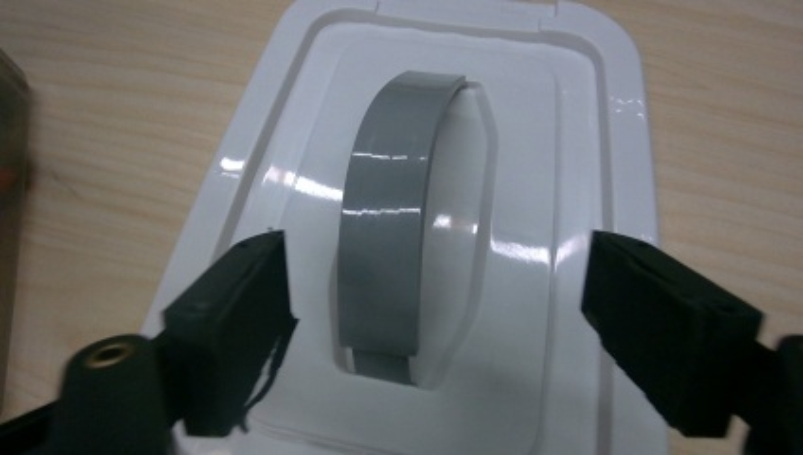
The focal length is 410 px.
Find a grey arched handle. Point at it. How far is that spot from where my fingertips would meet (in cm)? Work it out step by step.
Where the fingertips would meet: pixel (433, 251), depth ≈ 11.2 cm
Grey arched handle: pixel (379, 247), depth ≈ 11.6 cm
Ahead = object depth - fingertip depth = 11.6 - 11.2 = 0.4 cm
Right of the fingertips ≈ -1.5 cm
Down from the fingertips ≈ -0.1 cm
Distance = √(ahead² + right² + down²) = √(0.4² + (-1.5)² + (-0.1)²) = 1.6 cm
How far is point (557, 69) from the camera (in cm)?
18.7
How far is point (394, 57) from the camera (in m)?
0.192
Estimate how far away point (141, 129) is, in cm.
18.6
